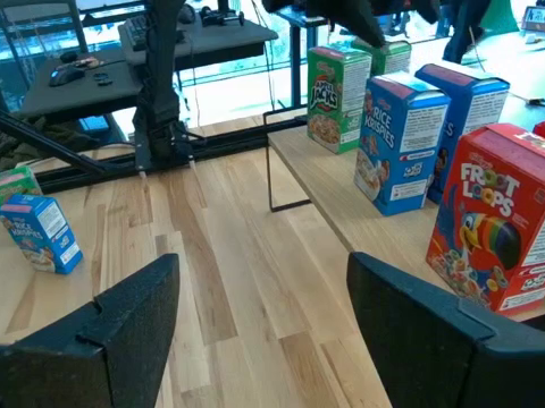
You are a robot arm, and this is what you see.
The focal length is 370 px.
(1) Find the left/right offset of the green cereal box near (337, 62) relative to the tips of the gripper. In centimetres, please.
Solution: Right by 10.9 cm
(2) Does the hand have to go higher or lower in its camera image to point at the green cereal box near (337, 62)?
Solution: Up
(3) How far to go forward till I'm level with the green cereal box near (337, 62)? In centimetres, please.
Solution: 36.1 cm
